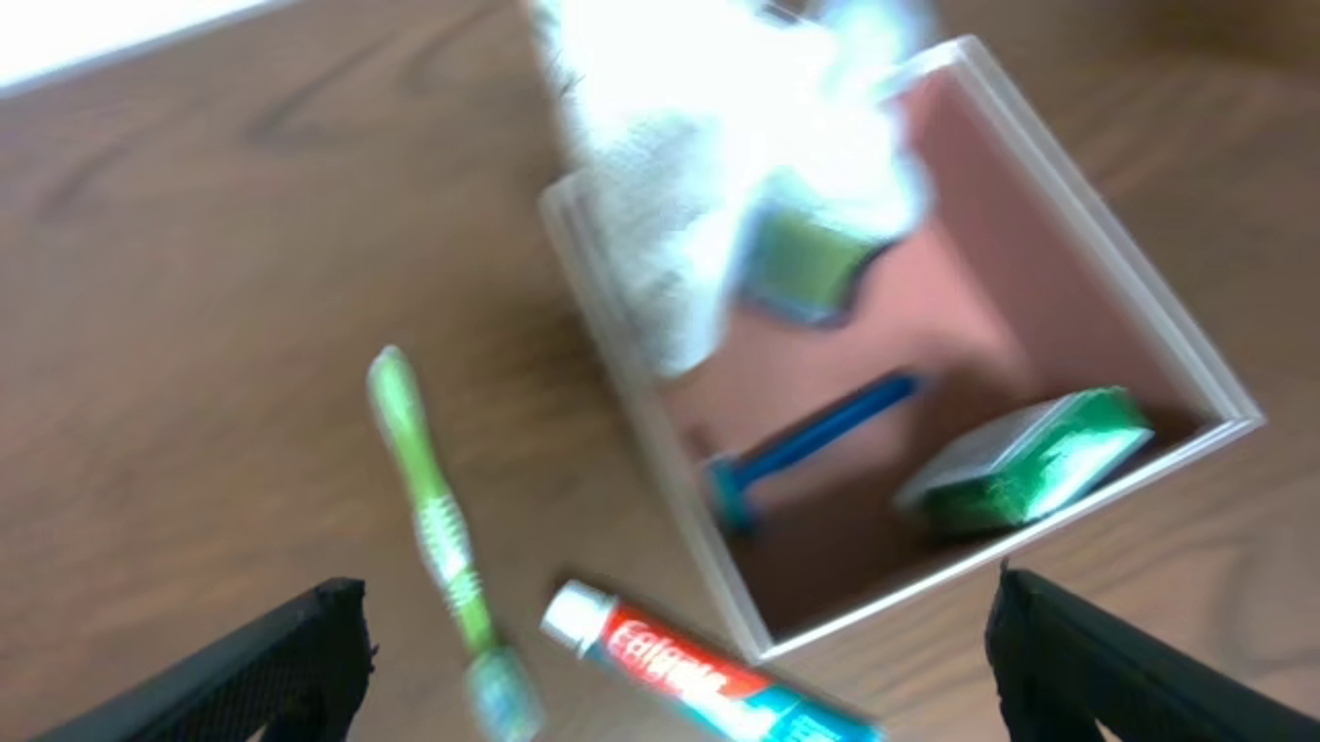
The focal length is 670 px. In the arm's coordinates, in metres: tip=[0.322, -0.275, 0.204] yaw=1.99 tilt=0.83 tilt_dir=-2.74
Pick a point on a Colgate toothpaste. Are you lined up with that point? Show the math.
Colgate toothpaste: at (749, 707)
Spot straight below the gripper: (651, 627)
Offset right in the picture ≈ 0.039 m
Offset up in the picture ≈ -0.030 m
Picture right, in the arm's axes = (cos(yaw), sin(yaw)) = (cos(1.99), sin(1.99)) = (-0.407, 0.913)
Picture up, in the arm's axes = (-sin(yaw), cos(yaw)) = (-0.913, -0.407)
Move = offset right × picture right + offset up × picture up = 0.039 × (-0.407, 0.913) + (-0.030) × (-0.913, -0.407) = (0.012, 0.048) m
Goal = tip + move = (0.322, -0.275) + (0.012, 0.048) = (0.334, -0.227) m
Distance to move = √(0.012² + 0.048²) = 0.049 m
Lined up (within 0.02 m)? 0.049 ≥ 0.02, so no
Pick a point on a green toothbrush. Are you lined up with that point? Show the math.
Green toothbrush: at (506, 703)
Spot straight below the gripper: (651, 627)
Offset right in the picture ≈ -0.060 m
Offset up in the picture ≈ -0.030 m
Picture right, in the arm's axes = (cos(yaw), sin(yaw)) = (cos(1.99), sin(1.99)) = (-0.407, 0.913)
Picture up, in the arm's axes = (-sin(yaw), cos(yaw)) = (-0.913, -0.407)
Move = offset right × picture right + offset up × picture up = -0.060 × (-0.407, 0.913) + (-0.030) × (-0.913, -0.407) = (0.052, -0.043) m
Goal = tip + move = (0.322, -0.275) + (0.052, -0.043) = (0.374, -0.318) m
Distance to move = √(0.052² + (-0.043)²) = 0.067 m
Lined up (within 0.02 m)? 0.067 ≥ 0.02, so no
